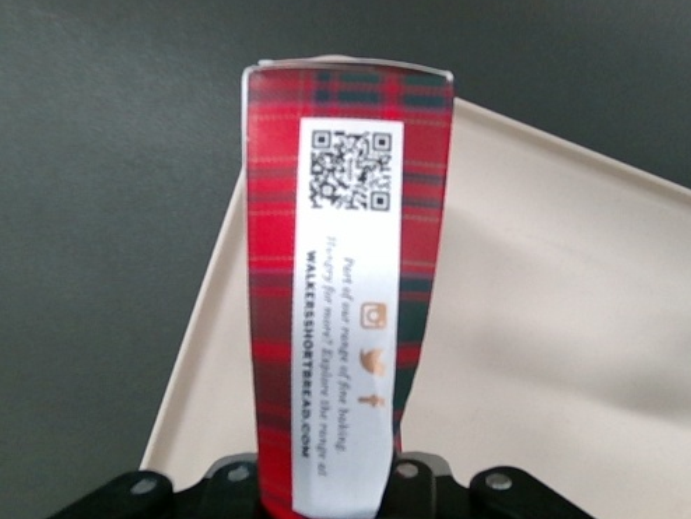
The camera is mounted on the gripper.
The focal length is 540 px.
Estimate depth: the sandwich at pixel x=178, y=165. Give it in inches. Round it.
not visible
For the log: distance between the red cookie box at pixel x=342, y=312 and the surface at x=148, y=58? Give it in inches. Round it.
approximately 8 in
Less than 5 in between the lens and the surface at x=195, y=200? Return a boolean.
false
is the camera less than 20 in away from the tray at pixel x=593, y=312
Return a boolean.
true
